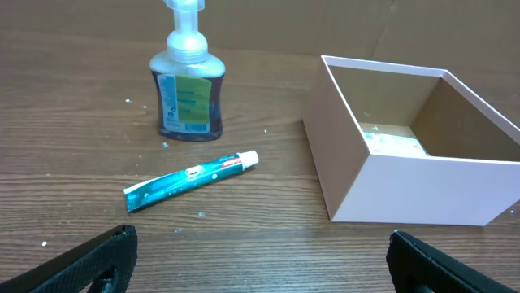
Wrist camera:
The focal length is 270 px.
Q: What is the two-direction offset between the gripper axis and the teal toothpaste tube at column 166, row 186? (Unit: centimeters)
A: left: 9.6 cm and down: 8.3 cm
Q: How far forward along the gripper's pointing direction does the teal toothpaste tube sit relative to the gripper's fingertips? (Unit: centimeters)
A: approx. 15.3 cm
